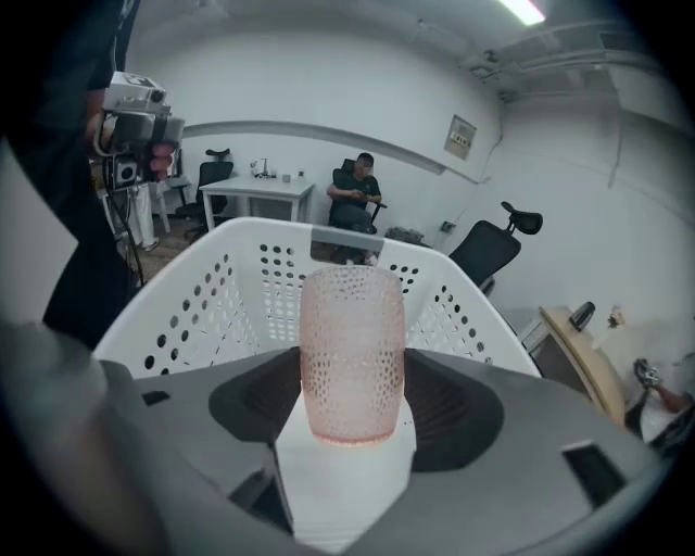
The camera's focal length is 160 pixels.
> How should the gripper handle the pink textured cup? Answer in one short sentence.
Hold it gently but firmly by its sides and lower it slowly, in case it is breakable.
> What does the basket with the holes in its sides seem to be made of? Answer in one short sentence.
It seems to be made of plastic.
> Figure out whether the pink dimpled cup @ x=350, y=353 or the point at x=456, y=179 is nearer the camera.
The pink dimpled cup @ x=350, y=353.
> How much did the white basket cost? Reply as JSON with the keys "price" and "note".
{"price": null, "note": "The photo doesn't show what the basket cost, so I can't tell."}
